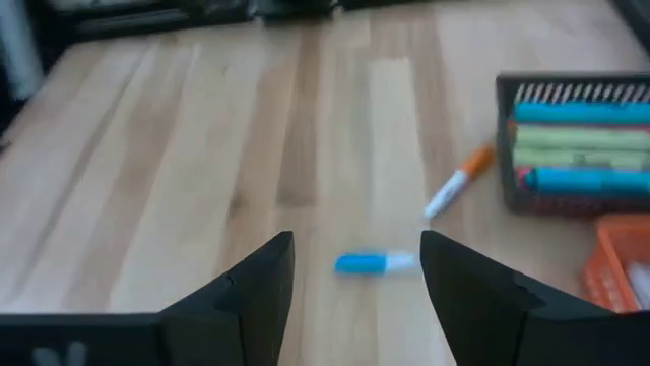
> From the camera's view, which side of the blue marker at (596, 182) faces away from the blue-capped marker at (380, 263), right or left, so a sideways reach there won't hit the blue-capped marker at (380, 263)?
right
> If I pad the canvas so the orange-and-white marker at (474, 166) ends up centred, which side needs the extra padding, left or right?
right
> Would pushing the blue-capped marker at (380, 263) to the right, as seen from the camera, move it toward the blue marker at (596, 182)?
yes
